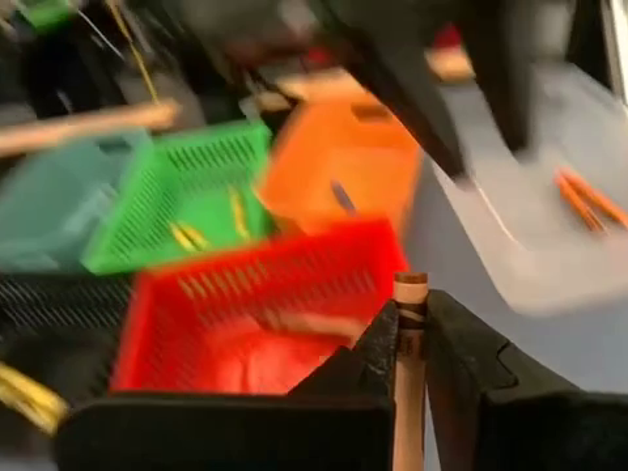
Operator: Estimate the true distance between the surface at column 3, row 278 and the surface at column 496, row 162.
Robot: 37.8 centimetres
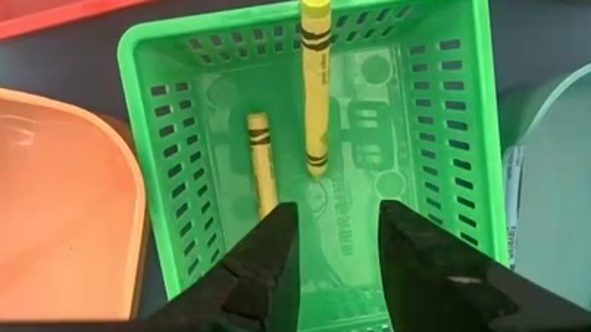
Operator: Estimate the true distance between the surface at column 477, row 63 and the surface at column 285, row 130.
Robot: 8.3 centimetres
